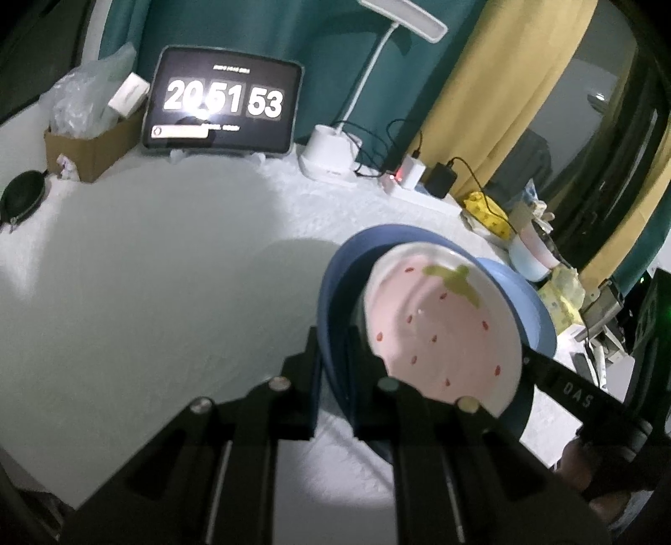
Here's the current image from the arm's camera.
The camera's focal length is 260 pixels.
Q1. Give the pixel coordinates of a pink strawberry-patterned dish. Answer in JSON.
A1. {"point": [445, 331]}

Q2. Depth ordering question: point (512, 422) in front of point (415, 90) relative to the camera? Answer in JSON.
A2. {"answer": true}

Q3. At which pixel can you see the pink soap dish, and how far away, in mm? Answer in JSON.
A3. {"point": null, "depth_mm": null}

